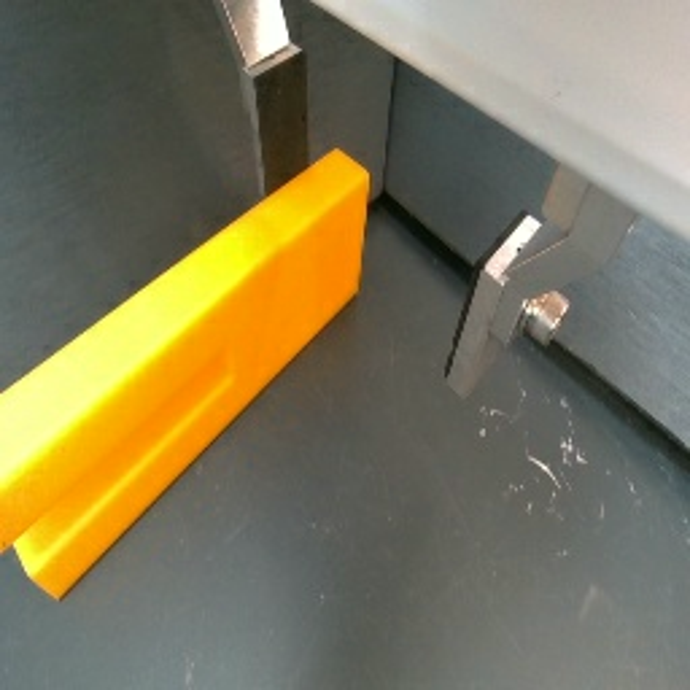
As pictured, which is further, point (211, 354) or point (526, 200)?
point (526, 200)

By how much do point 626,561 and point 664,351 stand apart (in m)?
0.065

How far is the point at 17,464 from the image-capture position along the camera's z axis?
105mm

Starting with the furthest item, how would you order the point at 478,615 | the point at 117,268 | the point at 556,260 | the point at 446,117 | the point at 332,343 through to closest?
the point at 446,117, the point at 332,343, the point at 117,268, the point at 478,615, the point at 556,260

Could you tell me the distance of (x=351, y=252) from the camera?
0.186 m

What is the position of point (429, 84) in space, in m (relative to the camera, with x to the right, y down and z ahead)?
(0.051, -0.108, 0.230)

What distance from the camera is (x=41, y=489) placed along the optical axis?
0.112 m

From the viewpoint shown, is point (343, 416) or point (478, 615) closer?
point (478, 615)

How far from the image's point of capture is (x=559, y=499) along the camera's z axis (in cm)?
16.2

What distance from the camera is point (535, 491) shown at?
163 mm

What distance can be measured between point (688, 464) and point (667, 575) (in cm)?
4.2

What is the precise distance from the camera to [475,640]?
136 millimetres

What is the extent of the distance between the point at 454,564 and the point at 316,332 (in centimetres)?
9.4

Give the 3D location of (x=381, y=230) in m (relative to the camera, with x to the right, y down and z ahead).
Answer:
(0.025, -0.049, 0.237)

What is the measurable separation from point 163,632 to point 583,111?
149 mm

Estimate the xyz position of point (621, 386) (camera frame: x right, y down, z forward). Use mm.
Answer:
(118, 12, 173)

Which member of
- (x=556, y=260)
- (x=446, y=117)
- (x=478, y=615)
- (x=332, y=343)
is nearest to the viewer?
(x=556, y=260)

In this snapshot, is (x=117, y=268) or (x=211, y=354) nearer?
(x=211, y=354)

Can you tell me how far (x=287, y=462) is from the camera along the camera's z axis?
0.164m

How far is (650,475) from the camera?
0.169m

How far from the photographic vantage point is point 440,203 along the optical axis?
0.722 ft

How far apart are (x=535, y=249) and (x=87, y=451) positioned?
12.5cm

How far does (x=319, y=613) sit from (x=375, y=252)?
14.0cm
